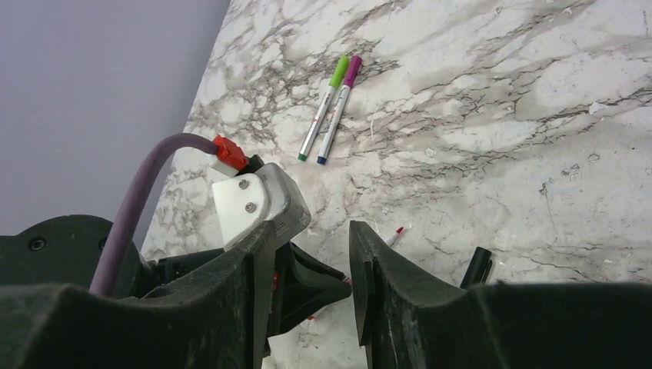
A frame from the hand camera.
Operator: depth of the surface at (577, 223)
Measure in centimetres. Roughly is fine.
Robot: 22cm
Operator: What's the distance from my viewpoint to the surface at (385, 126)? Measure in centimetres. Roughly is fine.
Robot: 35cm
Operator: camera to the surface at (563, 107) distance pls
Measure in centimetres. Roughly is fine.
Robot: 24cm
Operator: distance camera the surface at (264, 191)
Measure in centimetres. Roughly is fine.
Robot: 18cm
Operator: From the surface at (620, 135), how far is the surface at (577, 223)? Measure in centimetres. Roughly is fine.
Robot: 6cm
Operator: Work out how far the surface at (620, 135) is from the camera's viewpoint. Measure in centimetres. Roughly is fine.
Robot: 21cm
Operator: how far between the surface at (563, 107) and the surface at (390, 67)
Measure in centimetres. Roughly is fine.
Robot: 18cm
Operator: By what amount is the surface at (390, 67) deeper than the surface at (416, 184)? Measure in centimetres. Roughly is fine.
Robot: 7cm
